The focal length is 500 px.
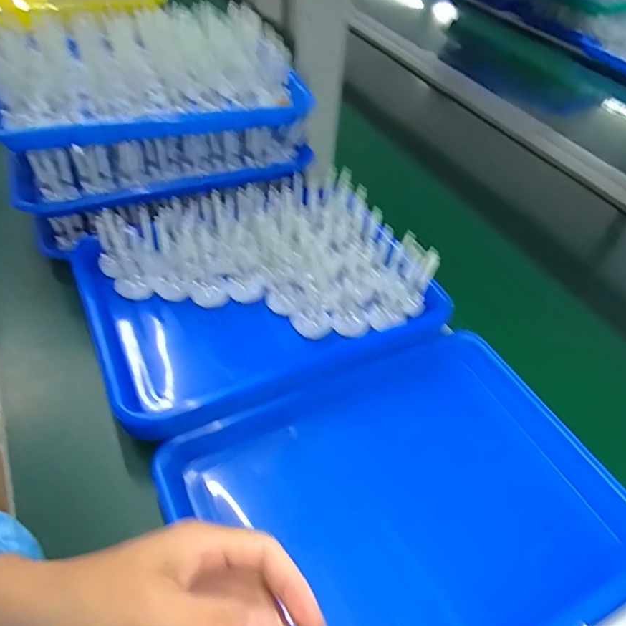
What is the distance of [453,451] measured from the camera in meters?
0.45

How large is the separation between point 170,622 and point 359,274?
0.36 metres

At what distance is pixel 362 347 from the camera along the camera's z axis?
0.46 m

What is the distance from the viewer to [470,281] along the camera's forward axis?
107.8 centimetres

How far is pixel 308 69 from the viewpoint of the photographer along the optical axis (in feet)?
1.89

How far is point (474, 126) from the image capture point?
1.25 meters

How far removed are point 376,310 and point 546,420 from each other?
0.596 feet

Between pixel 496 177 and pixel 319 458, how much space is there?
44.28 inches

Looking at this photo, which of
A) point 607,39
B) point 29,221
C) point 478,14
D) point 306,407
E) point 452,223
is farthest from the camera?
point 478,14

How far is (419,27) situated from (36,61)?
5.091ft

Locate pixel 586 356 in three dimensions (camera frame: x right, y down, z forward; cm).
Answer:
(59.9, 9.6, 110.2)

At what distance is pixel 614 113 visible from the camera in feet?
3.75

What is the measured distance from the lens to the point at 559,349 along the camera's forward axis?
1114 mm

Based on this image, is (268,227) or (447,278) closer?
(268,227)

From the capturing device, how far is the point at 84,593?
0.766 feet

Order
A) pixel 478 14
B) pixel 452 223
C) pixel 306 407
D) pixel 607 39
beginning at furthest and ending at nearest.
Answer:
pixel 478 14 → pixel 607 39 → pixel 452 223 → pixel 306 407

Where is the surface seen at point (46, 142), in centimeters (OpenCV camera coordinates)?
(-25.4, -16.2, 47.8)

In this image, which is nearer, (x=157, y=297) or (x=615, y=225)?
(x=157, y=297)

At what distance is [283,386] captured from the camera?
441 millimetres

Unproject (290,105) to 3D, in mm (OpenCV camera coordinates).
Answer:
(-25, -231, 562)

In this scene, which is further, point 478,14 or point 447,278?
point 478,14

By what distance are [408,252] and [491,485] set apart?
0.23 metres

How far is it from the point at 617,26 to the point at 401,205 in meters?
0.73
